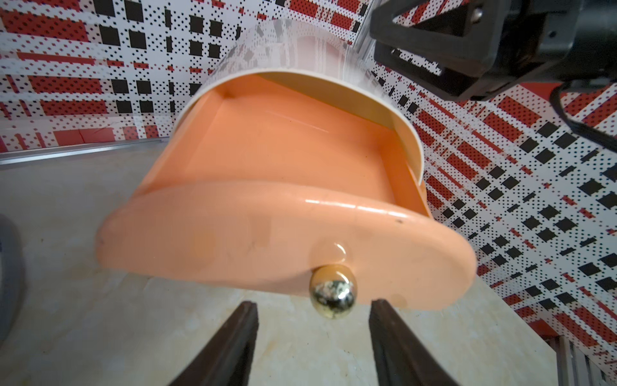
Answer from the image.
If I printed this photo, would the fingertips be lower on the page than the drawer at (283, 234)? Yes.
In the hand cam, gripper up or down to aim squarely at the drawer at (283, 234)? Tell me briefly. Go up to aim at the drawer.
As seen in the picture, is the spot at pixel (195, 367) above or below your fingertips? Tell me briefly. In the picture, the spot at pixel (195, 367) is below the fingertips.
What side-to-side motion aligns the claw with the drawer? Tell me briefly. I'd say 1.1 cm to the left.
